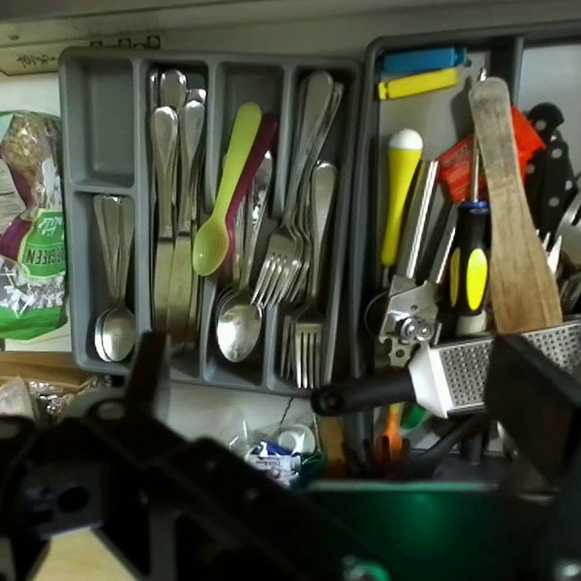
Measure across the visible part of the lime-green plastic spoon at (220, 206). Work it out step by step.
Real size ≈ 15.7 cm
Opposite edges: (203, 275), (246, 104)
Apparent size = √((246 - 203)² + (275 - 104)²) = 176 px
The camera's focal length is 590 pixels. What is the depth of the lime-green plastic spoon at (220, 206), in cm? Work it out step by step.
Depth = focal length · real size / apparent size = 590 · 15.7 / 176 = 52.6 cm
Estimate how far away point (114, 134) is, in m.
0.551
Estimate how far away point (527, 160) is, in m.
0.457
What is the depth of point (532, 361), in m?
0.138
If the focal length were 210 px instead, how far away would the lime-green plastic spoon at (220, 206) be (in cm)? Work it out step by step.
Depth = focal length · real size / apparent size = 210 · 15.7 / 176 = 18.7 cm
